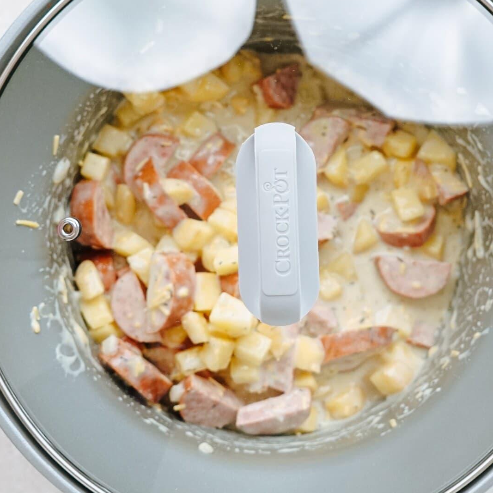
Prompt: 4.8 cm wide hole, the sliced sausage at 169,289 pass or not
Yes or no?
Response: yes

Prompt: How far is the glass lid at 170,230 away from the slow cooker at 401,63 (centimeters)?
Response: about 13.5 cm

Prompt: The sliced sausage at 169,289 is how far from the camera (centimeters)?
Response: about 56.9 cm

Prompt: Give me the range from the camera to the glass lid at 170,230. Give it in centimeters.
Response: about 58.8 cm

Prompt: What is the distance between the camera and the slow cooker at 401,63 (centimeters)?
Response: about 55.6 cm

